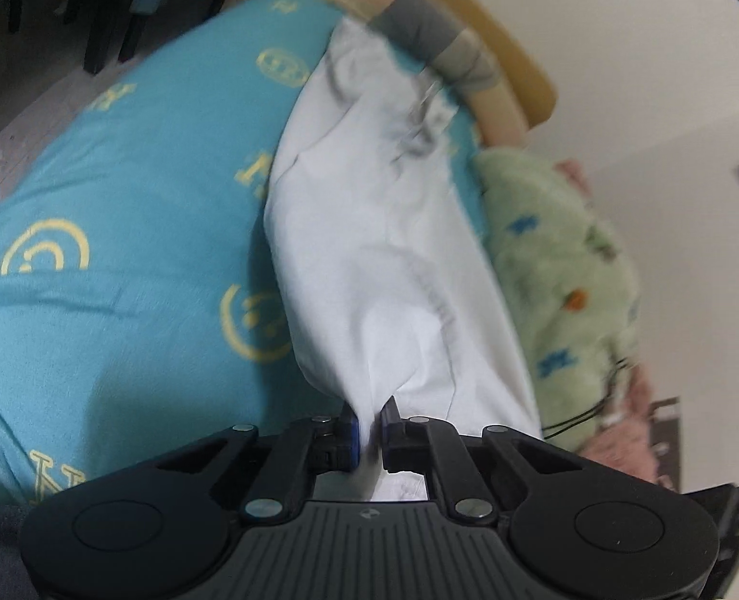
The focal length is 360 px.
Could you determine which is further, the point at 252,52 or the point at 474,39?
the point at 474,39

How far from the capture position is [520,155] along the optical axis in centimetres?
58.6

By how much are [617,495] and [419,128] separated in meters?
0.52

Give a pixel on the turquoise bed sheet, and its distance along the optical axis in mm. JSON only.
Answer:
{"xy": [127, 224], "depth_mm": 220}

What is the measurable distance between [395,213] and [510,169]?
0.33 m

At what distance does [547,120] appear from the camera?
3.671 ft

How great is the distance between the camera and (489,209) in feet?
1.98

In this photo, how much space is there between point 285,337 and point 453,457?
222 millimetres

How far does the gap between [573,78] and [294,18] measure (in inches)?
40.37

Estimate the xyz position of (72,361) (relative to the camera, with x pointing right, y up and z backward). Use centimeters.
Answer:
(-19.1, -3.6, -16.9)

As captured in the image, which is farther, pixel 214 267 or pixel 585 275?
pixel 585 275

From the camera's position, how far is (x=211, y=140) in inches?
11.44

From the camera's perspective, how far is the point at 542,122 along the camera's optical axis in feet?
3.47

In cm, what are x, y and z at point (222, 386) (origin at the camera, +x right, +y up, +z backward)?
(-10.5, -6.1, -23.7)

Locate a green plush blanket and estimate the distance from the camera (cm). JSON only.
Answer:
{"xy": [559, 252], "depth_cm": 53.0}

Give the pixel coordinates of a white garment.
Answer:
(391,252)

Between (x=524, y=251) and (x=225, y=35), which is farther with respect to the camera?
(x=524, y=251)

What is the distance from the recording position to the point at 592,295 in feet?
1.67

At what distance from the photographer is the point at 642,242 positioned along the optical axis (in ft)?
2.96

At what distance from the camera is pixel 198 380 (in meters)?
0.23
